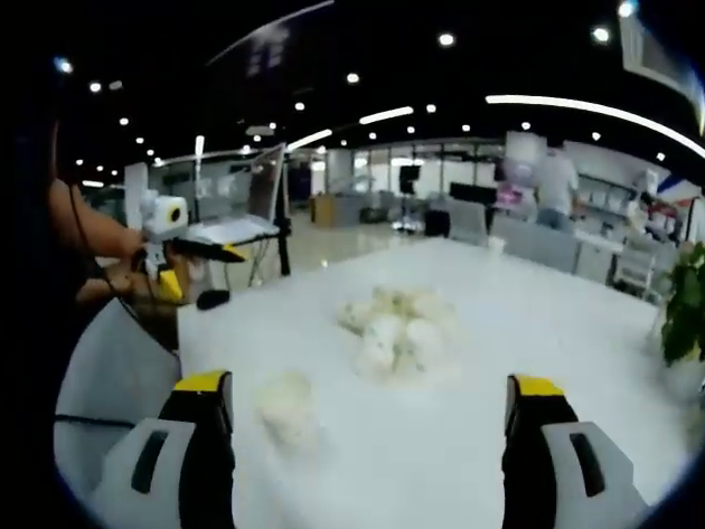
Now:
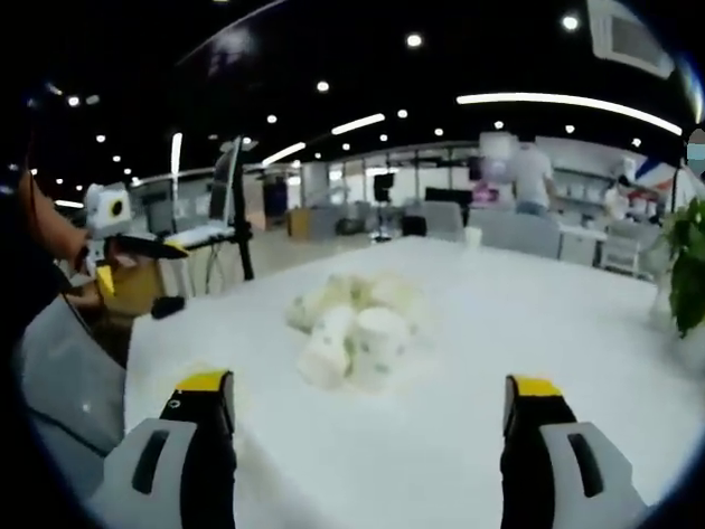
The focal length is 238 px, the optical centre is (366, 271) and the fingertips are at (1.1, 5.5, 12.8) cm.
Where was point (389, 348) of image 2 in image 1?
[429, 354]
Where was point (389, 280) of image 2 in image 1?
[426, 295]
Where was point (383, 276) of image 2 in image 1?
[421, 291]
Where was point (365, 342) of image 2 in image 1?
[410, 349]
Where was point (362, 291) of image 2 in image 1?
[402, 301]
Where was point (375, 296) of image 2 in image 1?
[414, 309]
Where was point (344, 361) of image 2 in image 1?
[391, 362]
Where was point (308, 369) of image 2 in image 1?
[362, 367]
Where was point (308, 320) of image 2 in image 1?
[358, 324]
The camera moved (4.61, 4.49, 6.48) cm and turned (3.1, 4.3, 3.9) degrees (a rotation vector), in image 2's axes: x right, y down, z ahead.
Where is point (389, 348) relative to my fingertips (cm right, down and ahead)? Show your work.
In image 1: (429, 354)
Lens distortion: too large to triangulate
Depth by eye: about 22.7 cm
Right of the camera: about 2.3 cm
Down from the camera: about 7.7 cm
From the fingertips = (right, down, depth) - fingertips = (2.3, 7.7, 22.7) - (1.1, 5.5, 12.8) = (1.2, 2.2, 9.9) cm
If I closed now, would that point be between the fingertips? no
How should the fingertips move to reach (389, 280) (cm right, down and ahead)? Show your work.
In image 1: (426, 295)
Lens distortion: small
Corrected for the turn = (426, 295) rotated by (-3.1, -4.3, -3.9) degrees = (410, 304)
Parallax in y = 304 - 280 = 24 px
Pixels from centre = 304 - 271 = 33 px
Depth = (focal length * move down - pixels from centre * move ahead) / parallax = (238 * 4.49 - 33 * 6.48) / 24 = (1068.62 - 213.84) / 24 = 854.78 / 24 = 35.6 cm
Right of the camera = (x - centre x) * depth / focal length = (389 - 366) * 35.6 / 238 = 3.4 cm
Down from the camera = (y - centre y) * depth / focal length = (280 - 271) * 35.6 / 238 = 1.3 cm
From the fingertips = (right, down, depth) - fingertips = (3.4, 1.3, 35.6) - (1.1, 5.5, 12.8) = (2.3, -4.2, 22.8) cm
If I closed now, would that point be between the fingertips? no
